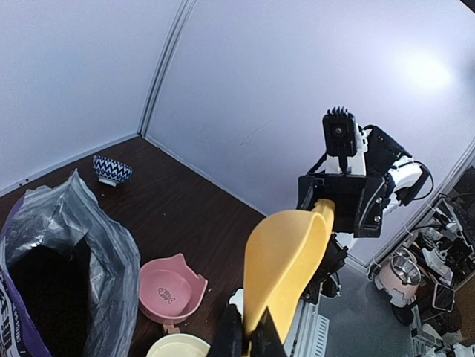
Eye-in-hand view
fingertips to the bag at pixel [52, 219] along approach axis: 11 centimetres
L/R offset to the bag at pixel [52, 219]: 20 centimetres left
